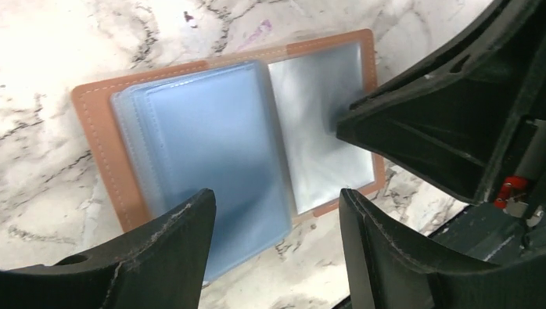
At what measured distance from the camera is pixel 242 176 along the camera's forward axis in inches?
6.71

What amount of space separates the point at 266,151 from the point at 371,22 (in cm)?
10.4

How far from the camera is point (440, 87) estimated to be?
0.425 feet

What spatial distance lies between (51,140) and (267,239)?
11.1cm

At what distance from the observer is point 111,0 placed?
146 mm

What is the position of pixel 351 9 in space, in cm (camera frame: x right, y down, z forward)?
(4.6, -8.4, 19.2)

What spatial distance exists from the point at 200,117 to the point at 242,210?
0.05 m

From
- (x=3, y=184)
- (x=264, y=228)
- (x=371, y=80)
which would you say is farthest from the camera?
(x=371, y=80)

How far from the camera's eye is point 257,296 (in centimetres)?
21.2

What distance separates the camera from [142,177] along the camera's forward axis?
6.16 inches

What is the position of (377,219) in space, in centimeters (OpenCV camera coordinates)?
(3.2, 2.0, 10.2)

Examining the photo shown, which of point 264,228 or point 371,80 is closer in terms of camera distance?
point 264,228

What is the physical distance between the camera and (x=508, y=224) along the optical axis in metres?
0.31

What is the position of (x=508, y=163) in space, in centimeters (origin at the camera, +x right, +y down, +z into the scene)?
(9.3, 0.4, 12.6)

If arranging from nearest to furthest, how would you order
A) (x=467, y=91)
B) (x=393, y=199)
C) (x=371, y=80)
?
(x=467, y=91) < (x=371, y=80) < (x=393, y=199)

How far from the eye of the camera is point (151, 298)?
0.08 metres

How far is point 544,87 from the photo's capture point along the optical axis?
0.339ft

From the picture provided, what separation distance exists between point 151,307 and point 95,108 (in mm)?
99

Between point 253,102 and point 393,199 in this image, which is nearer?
point 253,102

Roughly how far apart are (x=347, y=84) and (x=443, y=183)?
8.2cm

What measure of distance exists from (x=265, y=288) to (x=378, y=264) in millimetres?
144

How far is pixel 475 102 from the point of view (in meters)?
0.13
